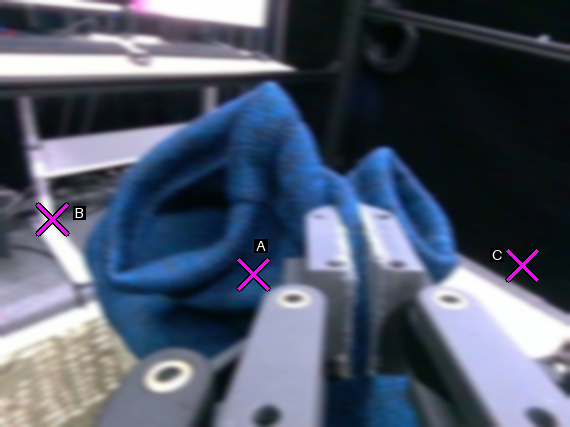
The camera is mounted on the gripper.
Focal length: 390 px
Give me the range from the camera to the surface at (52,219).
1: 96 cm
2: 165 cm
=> 2: 165 cm
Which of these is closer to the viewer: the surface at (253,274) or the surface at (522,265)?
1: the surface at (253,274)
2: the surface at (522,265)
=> 1: the surface at (253,274)
